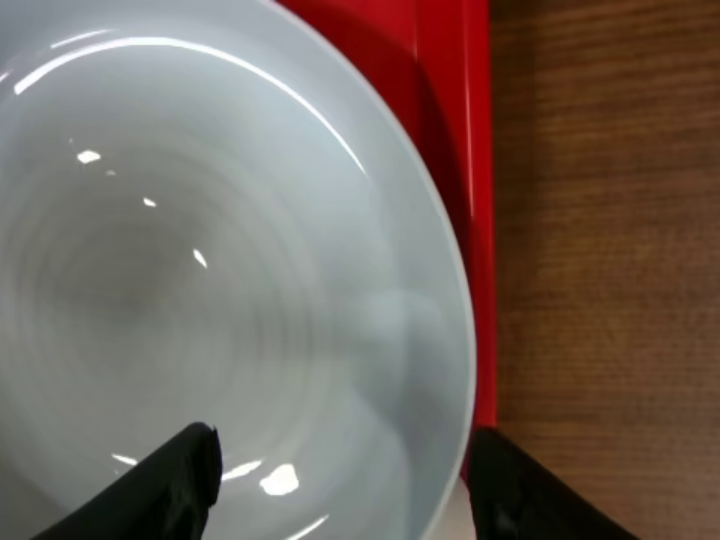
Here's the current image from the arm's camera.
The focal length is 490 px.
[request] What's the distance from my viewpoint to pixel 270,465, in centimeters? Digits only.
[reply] 14.2
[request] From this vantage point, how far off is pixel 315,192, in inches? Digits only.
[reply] 4.8
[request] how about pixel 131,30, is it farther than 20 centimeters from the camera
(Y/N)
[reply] N
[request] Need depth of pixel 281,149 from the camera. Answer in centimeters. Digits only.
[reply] 12.2
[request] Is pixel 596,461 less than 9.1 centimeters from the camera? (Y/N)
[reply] N
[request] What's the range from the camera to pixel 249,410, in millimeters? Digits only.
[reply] 140
